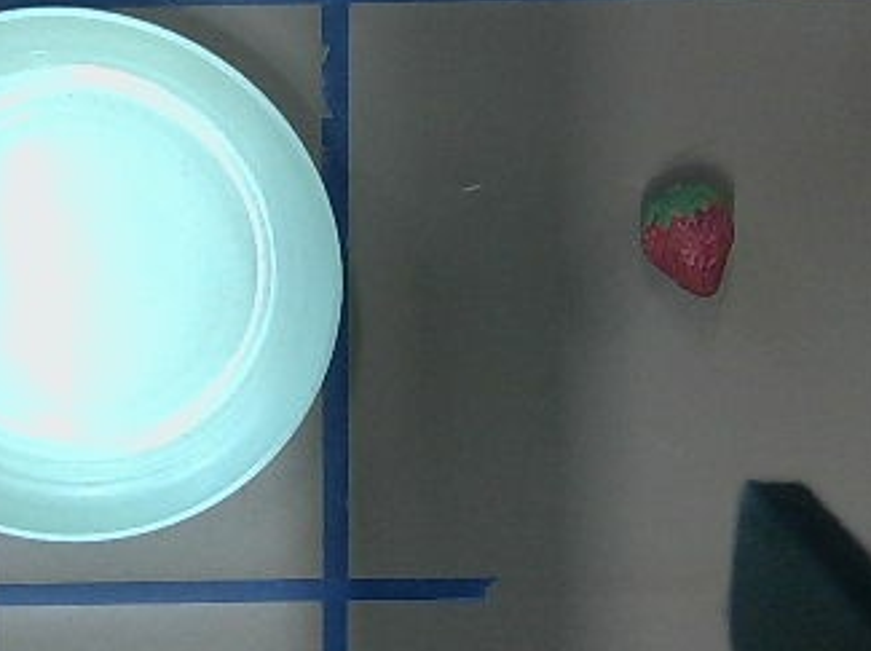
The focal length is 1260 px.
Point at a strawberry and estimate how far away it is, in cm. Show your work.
Position in the image: (687, 221)
Edge pixels: (687, 183), (687, 290)
Size in the image = 290 - 183 = 107 px
True size ≈ 3.8 cm
Distance from the camera = focal length · true size / size in the image = 1260 · 3.8 / 107 = 44.7 cm
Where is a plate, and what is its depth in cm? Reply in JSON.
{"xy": [62, 247], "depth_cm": 46.4}
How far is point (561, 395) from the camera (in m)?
0.485
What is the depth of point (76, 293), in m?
0.469
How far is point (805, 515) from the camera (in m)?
0.133
